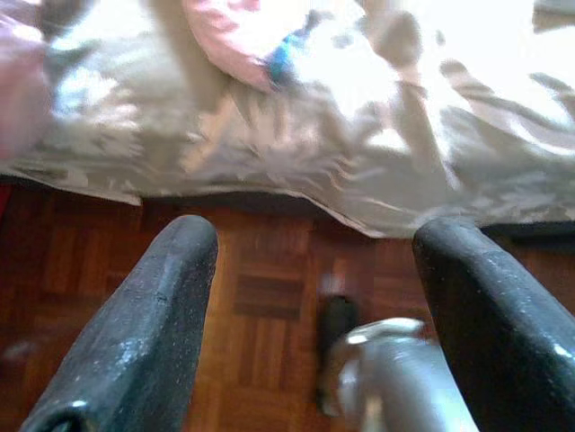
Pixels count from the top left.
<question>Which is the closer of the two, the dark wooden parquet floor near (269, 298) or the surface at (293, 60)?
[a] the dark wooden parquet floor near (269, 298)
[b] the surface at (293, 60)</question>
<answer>[b] the surface at (293, 60)</answer>
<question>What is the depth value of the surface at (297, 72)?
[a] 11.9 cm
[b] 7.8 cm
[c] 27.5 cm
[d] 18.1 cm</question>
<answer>[c] 27.5 cm</answer>
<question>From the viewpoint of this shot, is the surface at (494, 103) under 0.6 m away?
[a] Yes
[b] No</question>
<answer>[a] Yes</answer>
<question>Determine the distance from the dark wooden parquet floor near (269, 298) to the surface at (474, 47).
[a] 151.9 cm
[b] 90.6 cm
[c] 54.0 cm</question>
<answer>[c] 54.0 cm</answer>
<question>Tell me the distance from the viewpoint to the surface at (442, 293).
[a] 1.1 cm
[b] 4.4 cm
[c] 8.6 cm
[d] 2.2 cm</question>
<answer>[c] 8.6 cm</answer>
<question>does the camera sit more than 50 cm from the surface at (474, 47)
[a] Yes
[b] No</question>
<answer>[b] No</answer>
